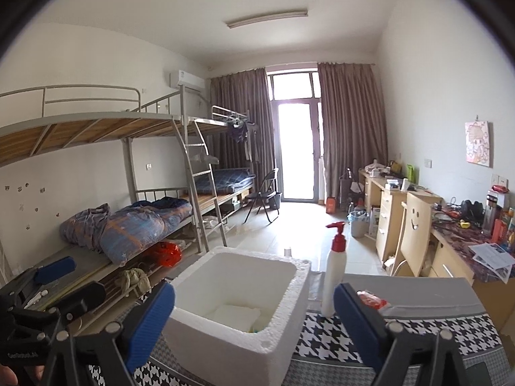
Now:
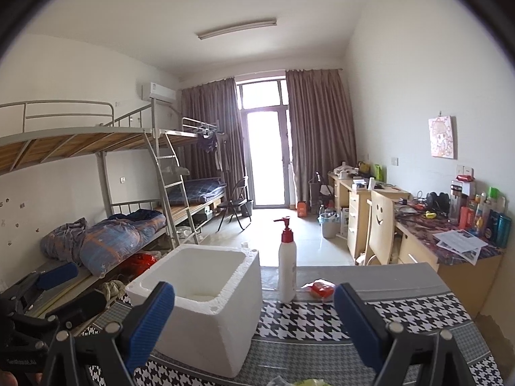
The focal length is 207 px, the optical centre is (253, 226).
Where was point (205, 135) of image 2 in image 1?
[235, 124]
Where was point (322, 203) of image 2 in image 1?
[352, 201]
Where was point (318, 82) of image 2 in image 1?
[350, 77]
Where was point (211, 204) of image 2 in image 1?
[239, 195]
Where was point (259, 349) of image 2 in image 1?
[298, 370]
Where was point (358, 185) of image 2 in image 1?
[392, 185]
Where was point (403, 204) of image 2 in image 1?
[437, 210]
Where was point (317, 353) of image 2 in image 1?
[360, 378]
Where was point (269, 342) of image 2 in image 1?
[309, 363]
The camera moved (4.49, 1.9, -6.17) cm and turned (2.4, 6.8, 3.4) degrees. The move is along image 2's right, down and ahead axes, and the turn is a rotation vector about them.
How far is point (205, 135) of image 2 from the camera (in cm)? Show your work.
Match in image 1: (235, 124)
Lens distortion: too large to triangulate
Depth by eye ≈ 284.7 cm
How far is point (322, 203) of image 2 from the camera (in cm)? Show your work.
Match in image 1: (352, 201)
Lens distortion: too large to triangulate
Depth by eye ≈ 316.6 cm
